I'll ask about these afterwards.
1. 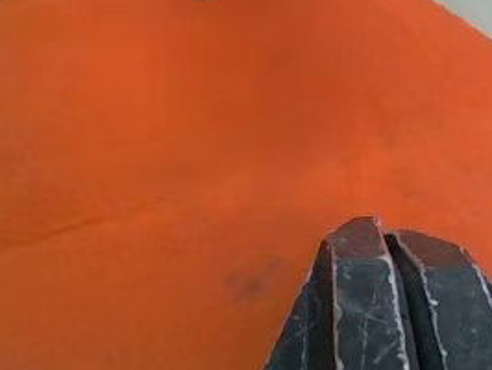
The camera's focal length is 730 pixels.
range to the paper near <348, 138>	11.7cm
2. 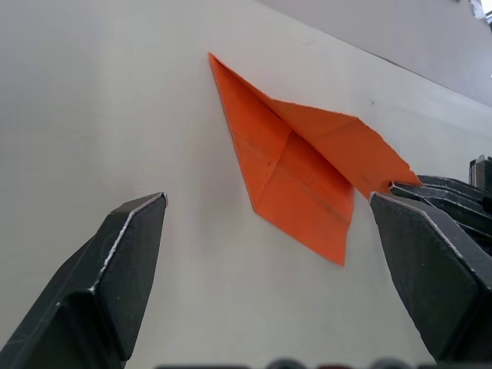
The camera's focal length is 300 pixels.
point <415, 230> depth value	7.5cm
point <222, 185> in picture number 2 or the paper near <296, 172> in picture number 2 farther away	The paper near <296, 172> in picture number 2
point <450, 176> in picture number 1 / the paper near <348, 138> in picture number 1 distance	1.8cm
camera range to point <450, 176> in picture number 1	11.3cm
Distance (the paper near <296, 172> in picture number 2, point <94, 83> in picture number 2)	13.0cm
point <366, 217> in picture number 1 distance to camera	10.6cm
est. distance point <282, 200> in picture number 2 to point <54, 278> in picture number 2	14.4cm
